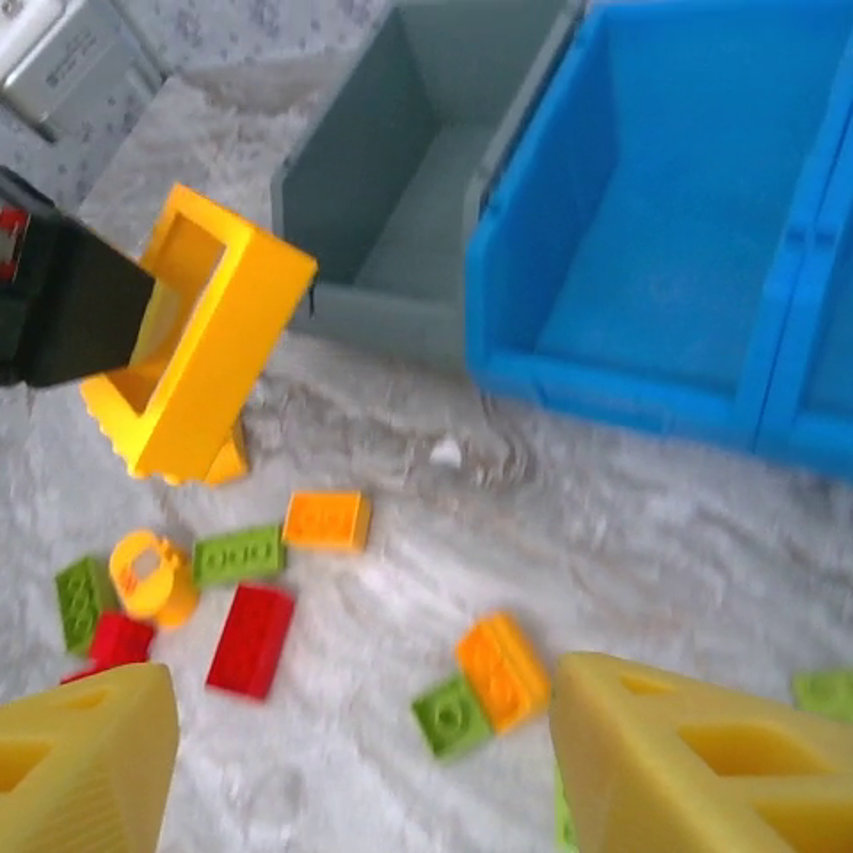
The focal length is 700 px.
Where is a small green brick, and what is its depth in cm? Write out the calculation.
Pixel: (448, 711)
Endpoints: (435, 687), (467, 750)
Size in pixels = √((467 − 435)² + (750 − 687)²) = 71 px
True size ≈ 3.4 cm
Distance = focal length × true size ÷ size in pixels = 700 × 3.4 ÷ 71 = 33.5 cm
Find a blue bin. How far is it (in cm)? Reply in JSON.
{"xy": [638, 249], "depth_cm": 45.1}
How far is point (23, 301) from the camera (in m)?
0.202
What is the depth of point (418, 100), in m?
0.552
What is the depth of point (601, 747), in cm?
7.6
